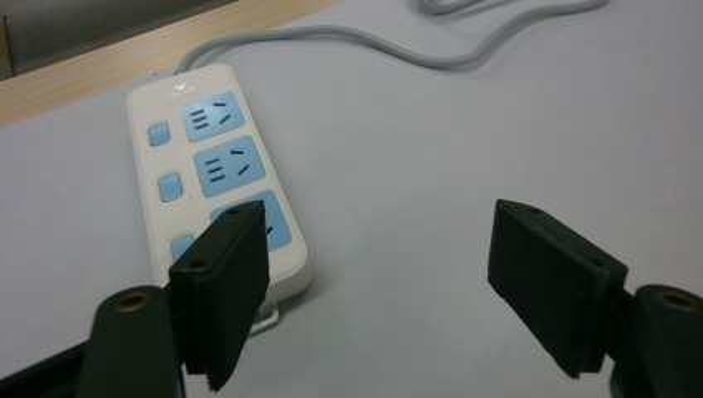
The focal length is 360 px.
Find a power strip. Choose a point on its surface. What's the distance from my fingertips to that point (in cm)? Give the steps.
Where the fingertips would meet: at (382, 223), depth ~ 11.4 cm
Power strip: at (206, 171), depth ~ 19.6 cm
Forward = object depth - fingertip depth = 19.6 - 11.4 = 8.2 cm
Right of the fingertips ~ -8.9 cm
Down from the fingertips ~ -2.3 cm
Straight-line distance = sqrt(forward**2 + right**2 + down**2) = sqrt(8.2**2 + (-8.9)**2 + (-2.3)**2) = 12.3 cm
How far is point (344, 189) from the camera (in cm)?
22.3
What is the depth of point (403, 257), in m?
0.199
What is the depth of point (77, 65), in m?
0.331
